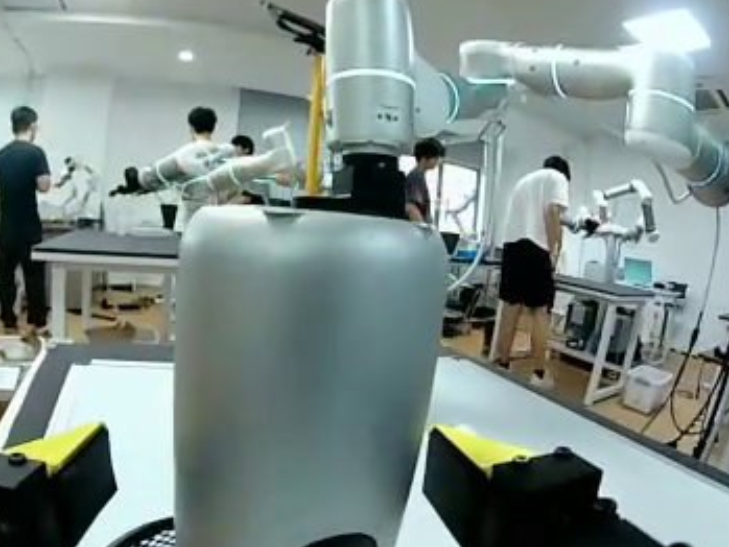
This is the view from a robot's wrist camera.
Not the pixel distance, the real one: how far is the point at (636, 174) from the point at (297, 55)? Best guess: 14.7 ft.
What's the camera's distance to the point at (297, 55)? Estimated at 12.7 ft.
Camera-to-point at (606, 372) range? Roughly 10.9 ft.
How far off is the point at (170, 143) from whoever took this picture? Somewhere near 14.7 ft.
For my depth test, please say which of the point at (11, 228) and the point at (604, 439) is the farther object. The point at (11, 228).
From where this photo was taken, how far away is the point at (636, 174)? 16.4 ft, roughly.
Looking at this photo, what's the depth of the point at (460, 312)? The depth is 9.2 ft.
